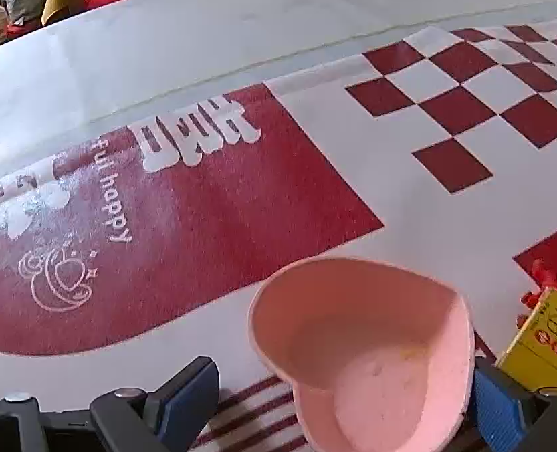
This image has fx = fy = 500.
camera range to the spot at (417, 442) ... 0.125 meters
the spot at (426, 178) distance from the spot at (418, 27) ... 0.171 meters
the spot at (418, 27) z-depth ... 0.339 meters
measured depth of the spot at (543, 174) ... 0.221 meters
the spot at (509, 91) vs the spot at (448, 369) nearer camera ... the spot at (448, 369)
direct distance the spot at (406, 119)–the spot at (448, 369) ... 0.159 meters
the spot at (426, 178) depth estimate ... 0.226 meters
